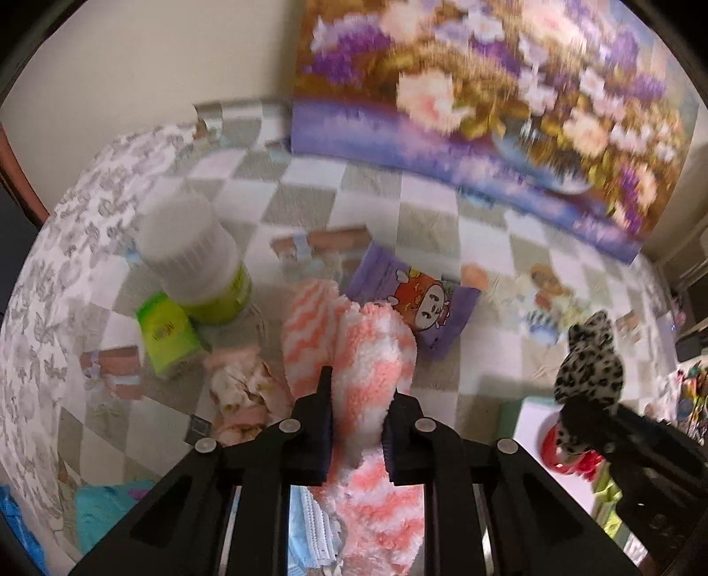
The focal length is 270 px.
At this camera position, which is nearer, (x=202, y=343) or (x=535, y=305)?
(x=202, y=343)

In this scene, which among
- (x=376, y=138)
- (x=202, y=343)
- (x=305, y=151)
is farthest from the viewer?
(x=305, y=151)

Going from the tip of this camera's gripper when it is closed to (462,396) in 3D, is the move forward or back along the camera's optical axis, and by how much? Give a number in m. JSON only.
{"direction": "forward", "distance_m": 0.065}

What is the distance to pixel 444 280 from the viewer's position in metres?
0.234

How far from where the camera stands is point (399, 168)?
28.7 centimetres

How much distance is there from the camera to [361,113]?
243 millimetres

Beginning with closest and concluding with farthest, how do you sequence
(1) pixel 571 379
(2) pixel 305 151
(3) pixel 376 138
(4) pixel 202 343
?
(1) pixel 571 379 < (4) pixel 202 343 < (3) pixel 376 138 < (2) pixel 305 151

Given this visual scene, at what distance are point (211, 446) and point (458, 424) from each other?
7.11 inches

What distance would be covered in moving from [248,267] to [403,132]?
0.217 m

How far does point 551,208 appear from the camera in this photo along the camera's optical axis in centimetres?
27.6

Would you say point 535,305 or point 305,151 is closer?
point 535,305

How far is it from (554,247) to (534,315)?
0.120 metres

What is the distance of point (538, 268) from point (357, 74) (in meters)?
0.291

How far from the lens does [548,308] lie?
0.236 m

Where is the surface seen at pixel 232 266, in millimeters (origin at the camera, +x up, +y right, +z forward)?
(24, -75, 156)

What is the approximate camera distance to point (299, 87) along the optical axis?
0.224 metres

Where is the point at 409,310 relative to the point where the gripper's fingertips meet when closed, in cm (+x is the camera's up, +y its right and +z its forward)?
(3.1, 3.9, 5.1)

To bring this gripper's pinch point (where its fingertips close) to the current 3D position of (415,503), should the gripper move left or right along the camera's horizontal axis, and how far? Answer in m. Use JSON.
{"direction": "right", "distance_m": 0.030}

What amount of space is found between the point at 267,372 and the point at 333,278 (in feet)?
0.314

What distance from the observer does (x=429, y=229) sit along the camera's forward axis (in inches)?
10.14

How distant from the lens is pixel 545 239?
0.276 meters

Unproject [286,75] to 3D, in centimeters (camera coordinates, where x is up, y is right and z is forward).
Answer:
(33.5, -9.7, 28.5)

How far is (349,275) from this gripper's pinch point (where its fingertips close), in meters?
0.115

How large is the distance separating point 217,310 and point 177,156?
296 millimetres

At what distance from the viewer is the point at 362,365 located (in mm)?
88

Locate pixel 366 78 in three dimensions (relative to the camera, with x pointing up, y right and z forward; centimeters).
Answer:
(23.5, 1.4, 21.1)

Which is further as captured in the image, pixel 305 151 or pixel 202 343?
pixel 305 151
